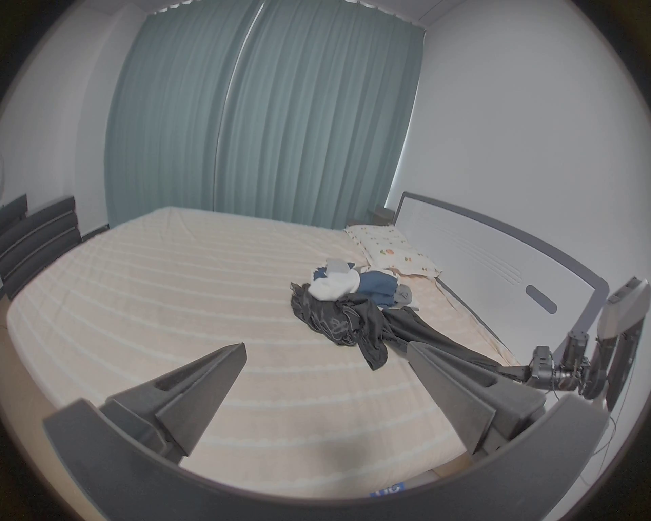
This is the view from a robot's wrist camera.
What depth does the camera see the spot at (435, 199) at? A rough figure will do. 1.0 meters from the camera.
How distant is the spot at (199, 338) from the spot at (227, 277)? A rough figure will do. About 0.3 meters apart.
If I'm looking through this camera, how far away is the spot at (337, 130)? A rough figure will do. I'd estimate 1.4 meters.
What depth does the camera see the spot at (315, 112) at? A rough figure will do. It's about 1.3 meters away.
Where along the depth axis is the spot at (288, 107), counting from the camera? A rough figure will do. Around 1.2 meters.
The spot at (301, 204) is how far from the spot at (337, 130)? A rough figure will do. Looks like 0.8 meters.
